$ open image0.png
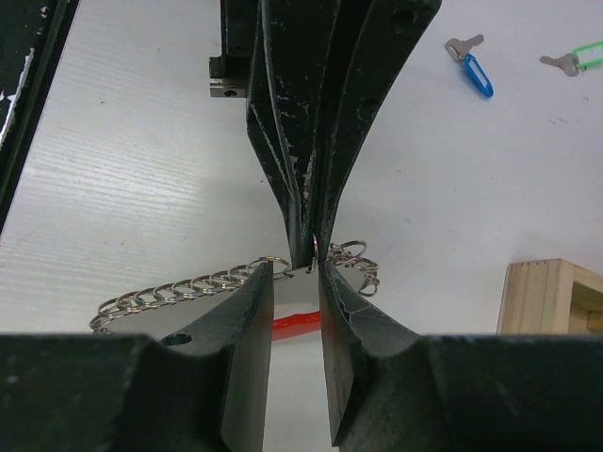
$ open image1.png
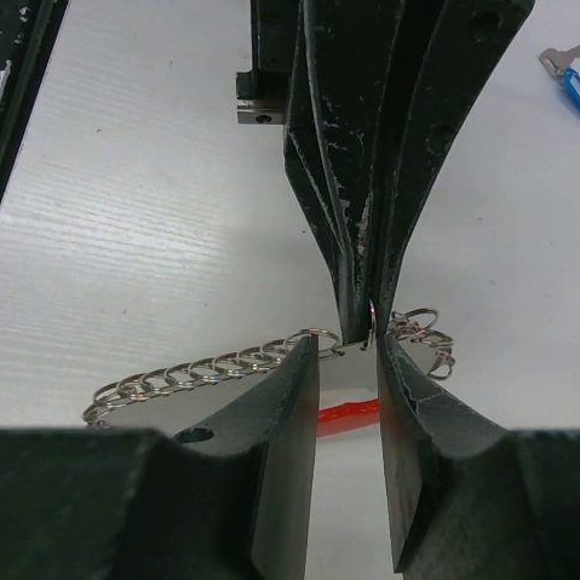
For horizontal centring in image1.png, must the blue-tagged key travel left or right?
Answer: Left.
